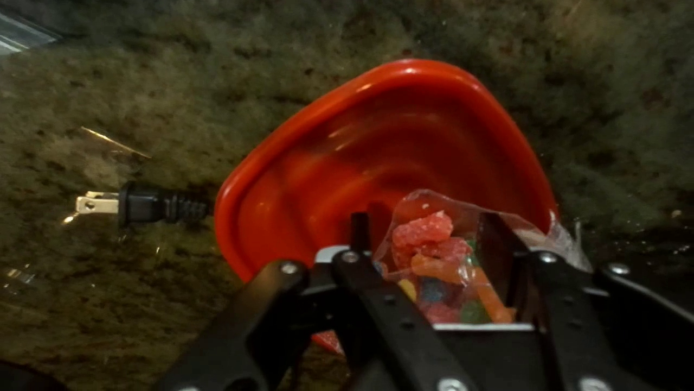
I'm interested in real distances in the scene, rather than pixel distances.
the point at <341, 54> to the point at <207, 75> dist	0.06 meters
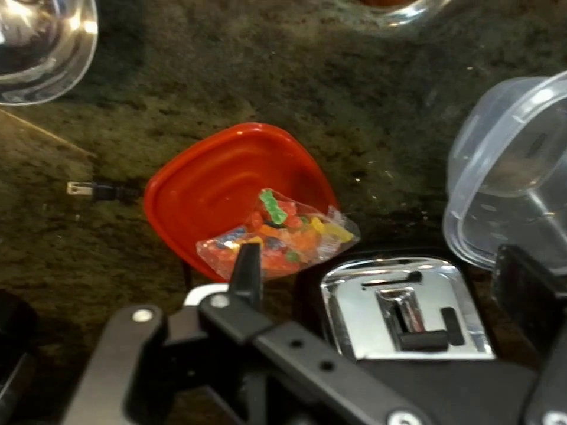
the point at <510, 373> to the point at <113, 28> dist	0.32 meters
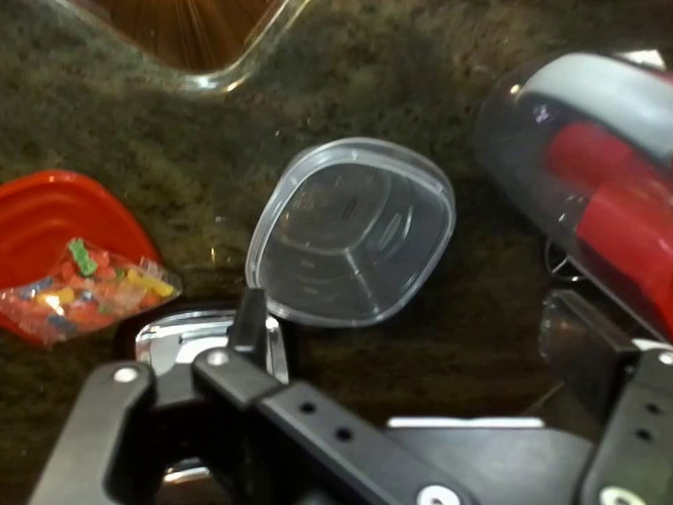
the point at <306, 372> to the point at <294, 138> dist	0.29 meters
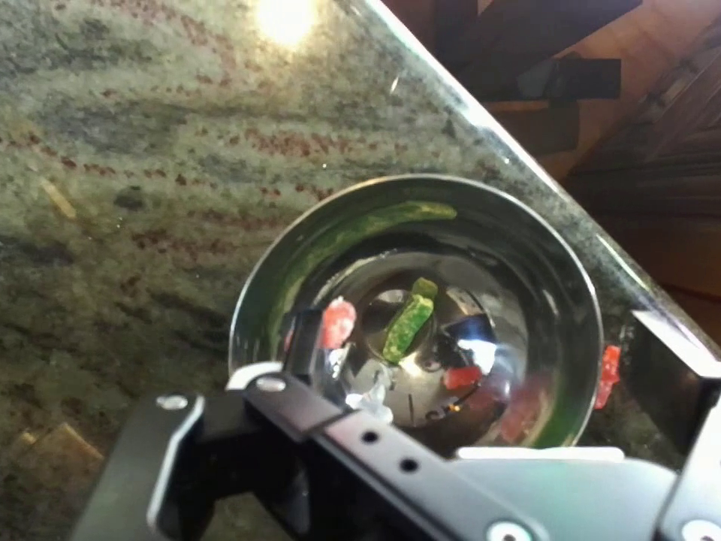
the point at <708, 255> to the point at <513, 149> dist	0.40 meters
